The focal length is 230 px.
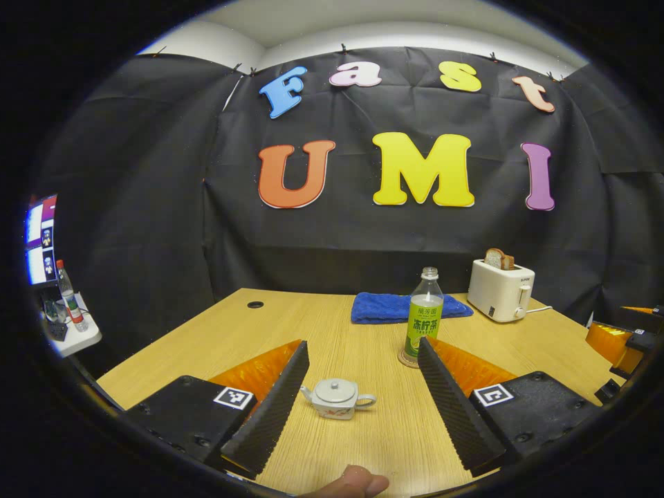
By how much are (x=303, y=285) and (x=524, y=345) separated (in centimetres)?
72.4

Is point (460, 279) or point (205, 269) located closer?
point (460, 279)

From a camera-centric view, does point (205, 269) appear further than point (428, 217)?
Yes

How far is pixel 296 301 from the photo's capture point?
2.289ft

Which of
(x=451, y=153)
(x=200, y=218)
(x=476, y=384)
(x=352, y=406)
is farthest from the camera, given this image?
(x=200, y=218)

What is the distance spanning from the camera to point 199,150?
754 millimetres

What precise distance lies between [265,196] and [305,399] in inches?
29.39

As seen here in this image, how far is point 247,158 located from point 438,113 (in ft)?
2.528

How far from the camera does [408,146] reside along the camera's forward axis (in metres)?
0.642

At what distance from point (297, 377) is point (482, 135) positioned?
0.892m

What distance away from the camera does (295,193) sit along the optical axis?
76.8 centimetres

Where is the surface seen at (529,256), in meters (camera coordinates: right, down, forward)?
(0.690, 0.024, 0.550)

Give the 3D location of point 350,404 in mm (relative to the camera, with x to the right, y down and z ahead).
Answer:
(15, 210, 202)

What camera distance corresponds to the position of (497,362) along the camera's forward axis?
0.935ft

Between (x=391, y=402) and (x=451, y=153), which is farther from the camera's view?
(x=451, y=153)

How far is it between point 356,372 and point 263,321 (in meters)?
0.309

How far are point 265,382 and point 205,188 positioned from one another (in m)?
0.972

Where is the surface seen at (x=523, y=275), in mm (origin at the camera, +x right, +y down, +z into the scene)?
(464, 72, 386)

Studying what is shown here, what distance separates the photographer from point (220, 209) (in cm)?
83.2

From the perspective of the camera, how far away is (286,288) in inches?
31.97

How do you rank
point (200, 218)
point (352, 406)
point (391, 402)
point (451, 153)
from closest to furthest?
point (352, 406) → point (391, 402) → point (451, 153) → point (200, 218)

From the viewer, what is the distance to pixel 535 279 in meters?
0.549

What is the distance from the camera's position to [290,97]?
76.5cm
